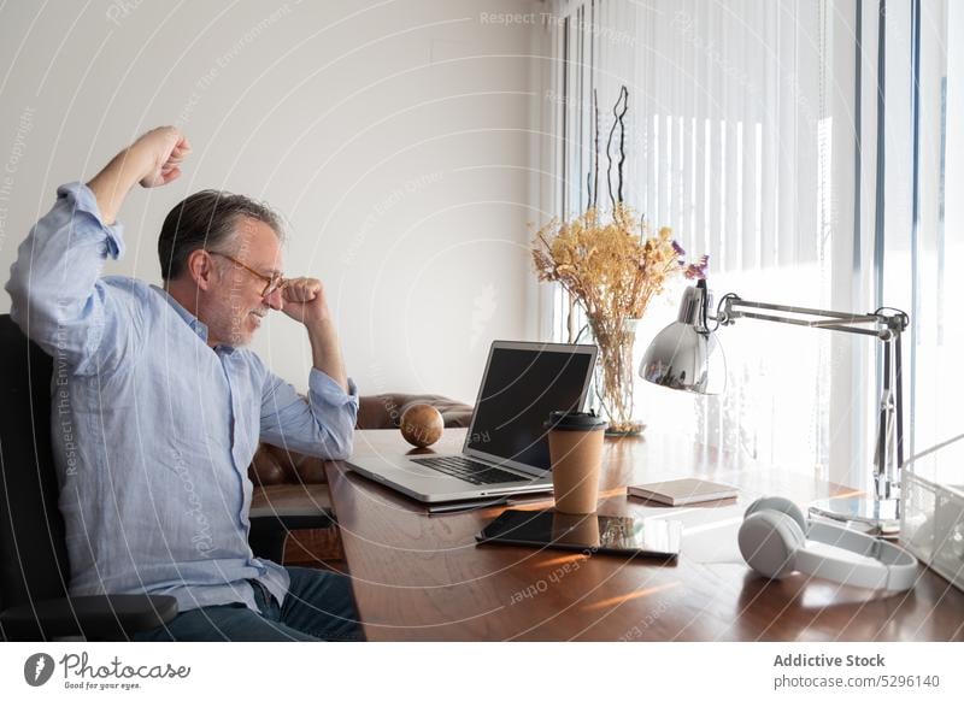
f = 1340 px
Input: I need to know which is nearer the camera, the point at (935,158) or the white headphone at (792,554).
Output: the white headphone at (792,554)
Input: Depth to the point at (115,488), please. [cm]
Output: 202 centimetres
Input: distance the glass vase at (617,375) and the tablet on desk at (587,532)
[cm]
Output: 103 centimetres
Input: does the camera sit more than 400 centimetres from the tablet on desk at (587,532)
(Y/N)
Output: N
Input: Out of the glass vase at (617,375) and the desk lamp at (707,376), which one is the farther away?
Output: the glass vase
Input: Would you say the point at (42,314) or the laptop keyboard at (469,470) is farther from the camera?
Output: the laptop keyboard at (469,470)
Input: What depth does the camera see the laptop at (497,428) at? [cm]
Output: 247 centimetres
